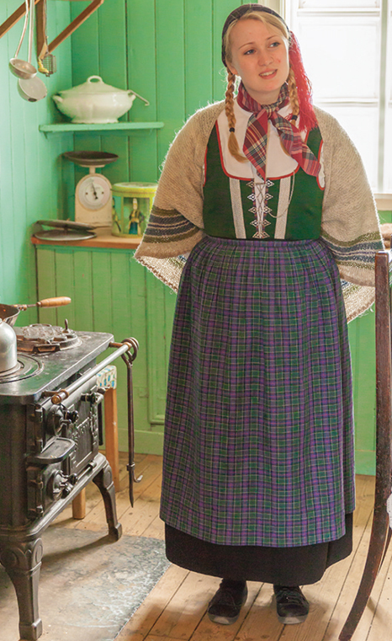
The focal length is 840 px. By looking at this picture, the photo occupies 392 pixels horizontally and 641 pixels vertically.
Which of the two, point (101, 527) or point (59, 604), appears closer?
point (59, 604)

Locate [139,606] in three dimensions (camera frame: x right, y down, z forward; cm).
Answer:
(-16, 80, 239)

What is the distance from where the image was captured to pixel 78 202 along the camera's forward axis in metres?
3.49

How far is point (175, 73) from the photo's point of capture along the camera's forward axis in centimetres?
338

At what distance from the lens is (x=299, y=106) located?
210cm

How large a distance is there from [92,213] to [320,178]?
5.16ft

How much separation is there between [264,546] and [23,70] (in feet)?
4.91

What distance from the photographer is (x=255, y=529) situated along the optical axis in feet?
7.13

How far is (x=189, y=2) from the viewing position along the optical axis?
329 centimetres

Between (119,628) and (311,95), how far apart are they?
4.91ft

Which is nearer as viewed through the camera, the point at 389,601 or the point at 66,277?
the point at 389,601

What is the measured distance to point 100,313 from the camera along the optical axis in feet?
11.1

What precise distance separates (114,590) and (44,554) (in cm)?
32

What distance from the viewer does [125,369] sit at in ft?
11.2

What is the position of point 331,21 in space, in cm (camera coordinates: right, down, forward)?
(54, -118, 328)

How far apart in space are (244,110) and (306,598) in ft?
4.55

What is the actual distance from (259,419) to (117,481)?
3.70ft

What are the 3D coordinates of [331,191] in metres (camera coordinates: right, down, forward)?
(0.35, -0.33, 2.14)

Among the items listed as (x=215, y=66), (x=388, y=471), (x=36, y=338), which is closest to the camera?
(x=388, y=471)

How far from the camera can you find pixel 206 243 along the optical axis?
2.22m

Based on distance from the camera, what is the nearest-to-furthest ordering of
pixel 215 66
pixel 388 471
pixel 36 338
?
pixel 388 471 < pixel 36 338 < pixel 215 66

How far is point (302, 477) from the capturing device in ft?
7.10
